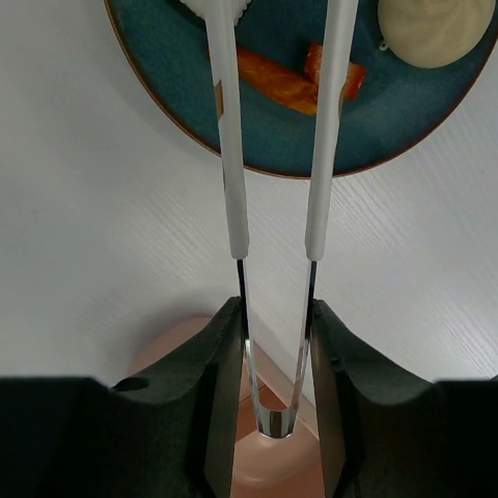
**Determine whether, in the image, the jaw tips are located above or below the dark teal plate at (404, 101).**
The jaw tips appear below the dark teal plate at (404, 101) in the image.

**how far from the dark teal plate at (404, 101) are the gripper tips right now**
16.2 centimetres.

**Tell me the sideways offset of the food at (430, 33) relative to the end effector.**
7.6 centimetres right to line up with the food at (430, 33).

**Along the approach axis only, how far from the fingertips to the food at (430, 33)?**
Roughly 13.8 centimetres.

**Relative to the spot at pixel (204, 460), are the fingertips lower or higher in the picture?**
The fingertips are higher in the picture.

